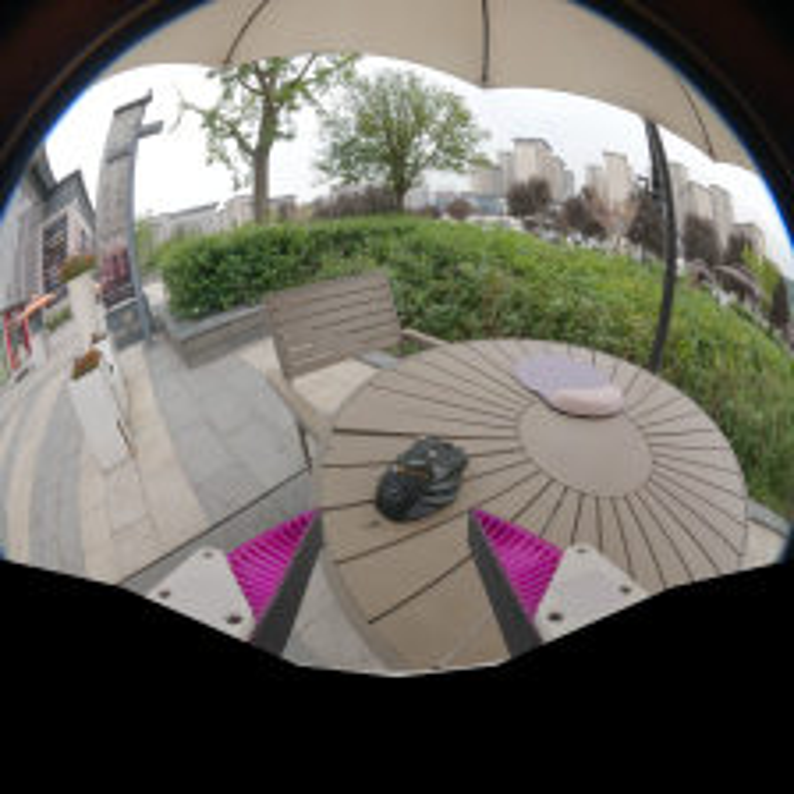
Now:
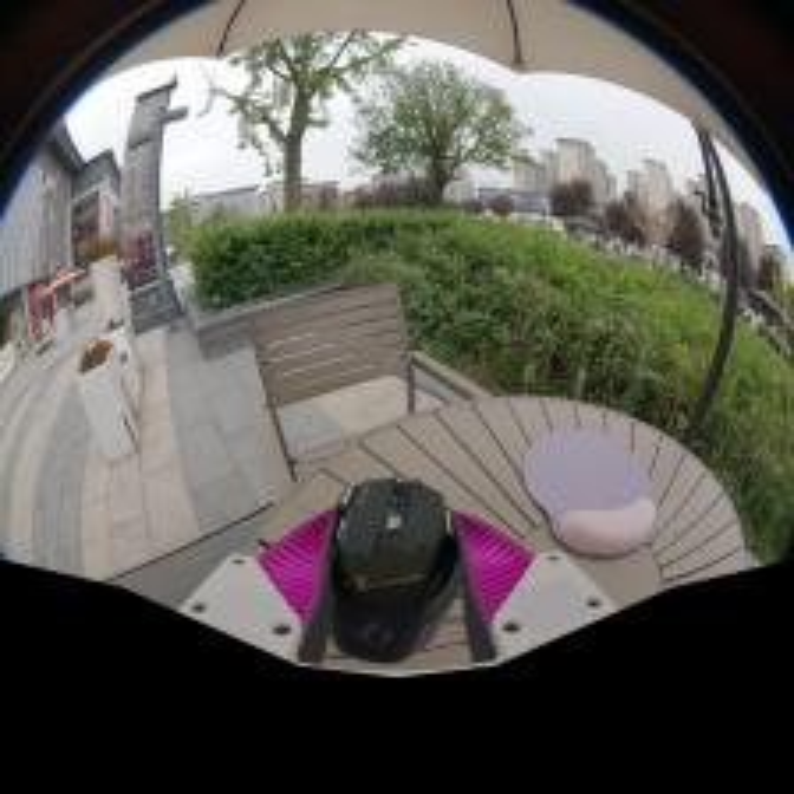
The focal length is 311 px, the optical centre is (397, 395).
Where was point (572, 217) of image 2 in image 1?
[530, 216]
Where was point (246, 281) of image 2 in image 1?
[224, 291]
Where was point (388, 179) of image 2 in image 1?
[346, 189]
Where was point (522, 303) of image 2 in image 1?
[488, 292]
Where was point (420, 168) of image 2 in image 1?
[380, 177]
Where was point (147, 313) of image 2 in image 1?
[122, 331]
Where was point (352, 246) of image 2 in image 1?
[323, 253]
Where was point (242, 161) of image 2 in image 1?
[212, 175]
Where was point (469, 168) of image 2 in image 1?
[428, 174]
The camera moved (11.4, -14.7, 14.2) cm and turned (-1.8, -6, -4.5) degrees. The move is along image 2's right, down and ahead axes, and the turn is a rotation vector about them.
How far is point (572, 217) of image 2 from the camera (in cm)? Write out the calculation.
Match in image 1: (530, 216)
Lens distortion: too large to triangulate
Estimated depth ≈ 467.6 cm
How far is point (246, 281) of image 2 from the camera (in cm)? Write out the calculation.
Match in image 1: (224, 291)
Lens distortion: too large to triangulate
Estimated depth ≈ 272.6 cm
